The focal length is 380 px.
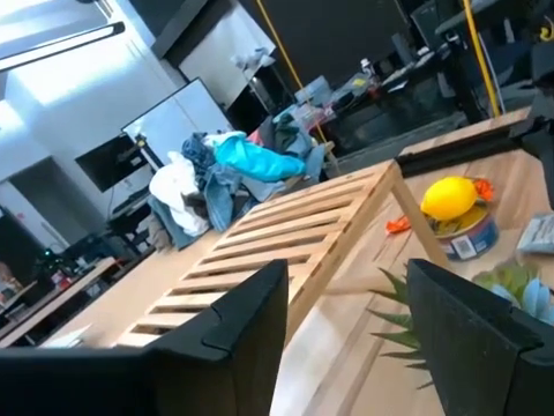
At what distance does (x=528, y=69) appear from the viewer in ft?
7.99

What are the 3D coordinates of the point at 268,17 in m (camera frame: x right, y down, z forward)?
(-0.077, -1.855, 3.675)

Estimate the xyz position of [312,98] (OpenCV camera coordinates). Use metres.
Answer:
(0.268, -0.814, 2.786)

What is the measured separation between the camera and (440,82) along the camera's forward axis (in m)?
2.87

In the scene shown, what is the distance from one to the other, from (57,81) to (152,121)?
1346 mm

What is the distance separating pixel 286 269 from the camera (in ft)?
0.34

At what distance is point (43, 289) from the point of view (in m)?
3.21

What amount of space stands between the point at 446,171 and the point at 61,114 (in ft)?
15.69

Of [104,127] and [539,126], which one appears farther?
[104,127]

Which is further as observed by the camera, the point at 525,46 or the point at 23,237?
the point at 23,237

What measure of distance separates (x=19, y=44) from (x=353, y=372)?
15.418 feet

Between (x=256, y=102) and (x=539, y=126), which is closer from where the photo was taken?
(x=539, y=126)

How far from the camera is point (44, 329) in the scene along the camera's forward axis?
2912 millimetres

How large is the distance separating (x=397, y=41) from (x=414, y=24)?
114.9cm

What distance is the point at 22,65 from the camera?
371.9 cm

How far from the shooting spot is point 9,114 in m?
4.50

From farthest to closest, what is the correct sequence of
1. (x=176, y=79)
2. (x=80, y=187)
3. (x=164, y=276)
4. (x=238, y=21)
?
(x=176, y=79) → (x=80, y=187) → (x=238, y=21) → (x=164, y=276)

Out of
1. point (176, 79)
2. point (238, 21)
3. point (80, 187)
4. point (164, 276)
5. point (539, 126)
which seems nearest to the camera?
point (539, 126)

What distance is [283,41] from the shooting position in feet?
12.14

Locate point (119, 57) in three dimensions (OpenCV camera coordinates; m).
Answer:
(-1.909, -1.839, 4.759)

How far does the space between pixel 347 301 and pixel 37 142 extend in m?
4.99

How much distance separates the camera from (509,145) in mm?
612

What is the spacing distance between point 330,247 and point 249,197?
115.3cm
